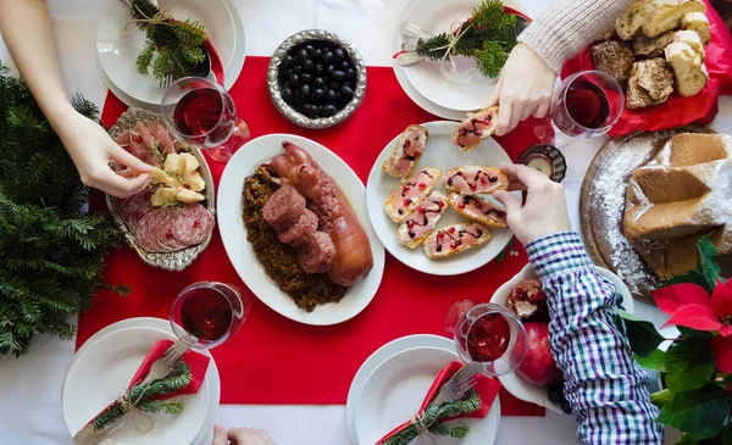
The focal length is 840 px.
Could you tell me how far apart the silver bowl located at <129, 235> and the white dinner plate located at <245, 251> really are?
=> roughly 0.19 metres
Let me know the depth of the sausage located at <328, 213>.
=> roughly 1.37 metres
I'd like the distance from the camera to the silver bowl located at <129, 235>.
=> roughly 1.34 metres
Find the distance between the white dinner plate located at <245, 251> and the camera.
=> roughly 1.39 metres
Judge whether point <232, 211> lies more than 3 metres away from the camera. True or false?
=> false
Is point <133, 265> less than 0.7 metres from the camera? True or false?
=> false
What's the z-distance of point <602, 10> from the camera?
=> roughly 1.32 metres
